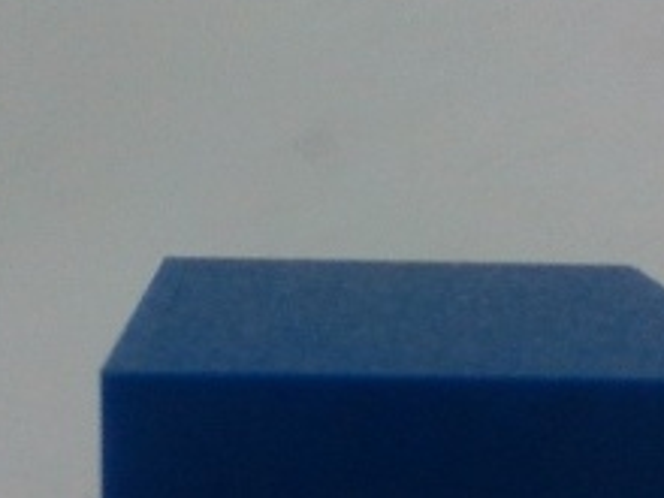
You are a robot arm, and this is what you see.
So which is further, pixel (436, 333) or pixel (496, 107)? pixel (496, 107)
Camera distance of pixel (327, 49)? ~12.0 inches
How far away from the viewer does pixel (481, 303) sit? ~5.4 inches
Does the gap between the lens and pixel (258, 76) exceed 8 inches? yes
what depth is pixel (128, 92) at ~12.0 inches
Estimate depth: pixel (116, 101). ~12.0 inches
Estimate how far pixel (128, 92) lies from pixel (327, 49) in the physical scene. ~1.8 inches
